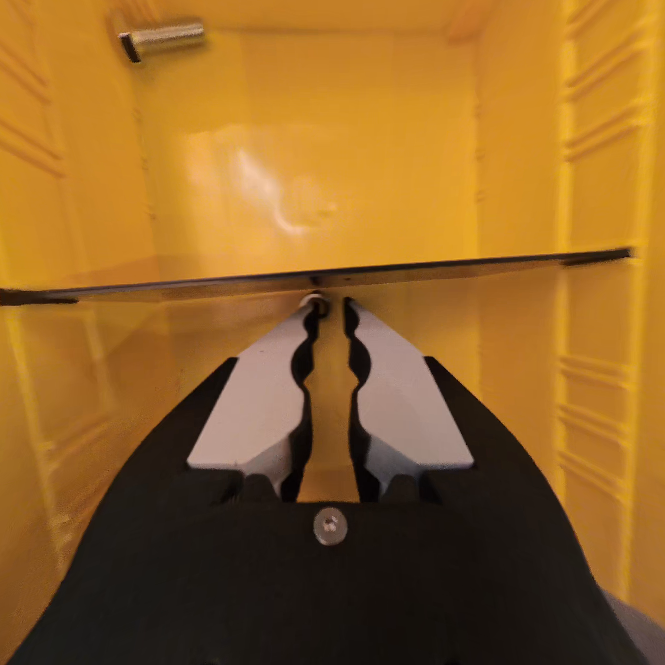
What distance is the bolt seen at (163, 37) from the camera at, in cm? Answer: about 13.1 cm
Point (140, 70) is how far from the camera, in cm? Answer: about 13.7 cm
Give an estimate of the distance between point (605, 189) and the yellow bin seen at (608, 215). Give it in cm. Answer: about 1.0 cm
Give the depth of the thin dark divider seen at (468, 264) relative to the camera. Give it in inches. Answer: about 3.7 in
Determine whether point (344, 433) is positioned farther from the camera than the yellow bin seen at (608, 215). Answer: yep
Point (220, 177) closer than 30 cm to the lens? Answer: yep
